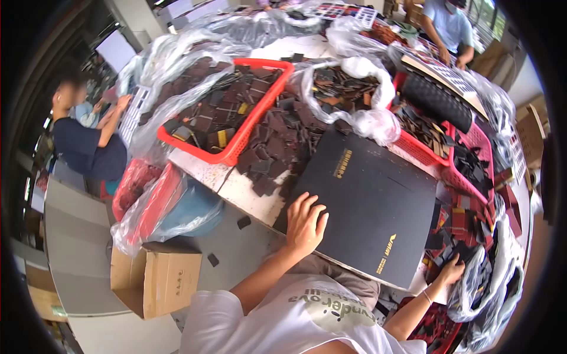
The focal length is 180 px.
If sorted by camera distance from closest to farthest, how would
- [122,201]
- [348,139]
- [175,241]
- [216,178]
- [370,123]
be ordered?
[370,123] < [348,139] < [216,178] < [122,201] < [175,241]

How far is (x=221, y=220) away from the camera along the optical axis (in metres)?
1.197

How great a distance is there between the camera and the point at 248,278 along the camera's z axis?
363 millimetres

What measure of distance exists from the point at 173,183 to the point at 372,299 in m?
0.943

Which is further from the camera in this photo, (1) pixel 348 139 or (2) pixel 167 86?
(2) pixel 167 86

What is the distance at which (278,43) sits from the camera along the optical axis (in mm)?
901

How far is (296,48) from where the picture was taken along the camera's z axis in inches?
33.36

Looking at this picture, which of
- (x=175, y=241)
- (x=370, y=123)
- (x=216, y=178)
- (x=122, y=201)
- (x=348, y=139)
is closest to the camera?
(x=370, y=123)

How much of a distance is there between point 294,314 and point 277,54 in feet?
3.489

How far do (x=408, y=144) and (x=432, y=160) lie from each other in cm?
9.8

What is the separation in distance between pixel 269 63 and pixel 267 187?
46.4cm

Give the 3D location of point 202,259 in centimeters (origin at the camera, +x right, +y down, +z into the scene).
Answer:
(-58.0, 60.7, 117.0)

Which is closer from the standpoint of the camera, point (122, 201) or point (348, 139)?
point (348, 139)

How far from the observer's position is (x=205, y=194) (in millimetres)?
893

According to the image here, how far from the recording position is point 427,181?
0.430 metres

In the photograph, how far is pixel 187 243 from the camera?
1.069 meters

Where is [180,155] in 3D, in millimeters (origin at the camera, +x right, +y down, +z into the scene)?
(-373, -87, 605)

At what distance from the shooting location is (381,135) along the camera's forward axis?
1.500ft

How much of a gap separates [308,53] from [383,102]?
0.609m

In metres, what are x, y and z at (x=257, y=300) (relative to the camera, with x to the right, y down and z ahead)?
(-0.051, 0.277, 0.344)

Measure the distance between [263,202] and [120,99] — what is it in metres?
1.047

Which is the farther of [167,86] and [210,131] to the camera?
[167,86]

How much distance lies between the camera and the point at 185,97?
0.519 m
